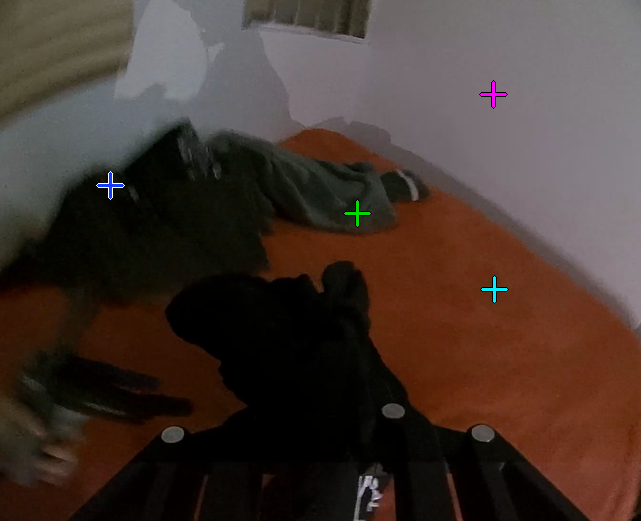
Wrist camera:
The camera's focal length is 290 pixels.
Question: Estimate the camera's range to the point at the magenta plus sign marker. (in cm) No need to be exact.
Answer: Estimated at 72 cm.

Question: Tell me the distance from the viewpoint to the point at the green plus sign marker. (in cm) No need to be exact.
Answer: Around 65 cm.

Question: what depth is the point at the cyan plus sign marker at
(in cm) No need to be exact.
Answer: Somewhere near 57 cm.

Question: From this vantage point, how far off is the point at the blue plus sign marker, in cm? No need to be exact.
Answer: Close to 50 cm.

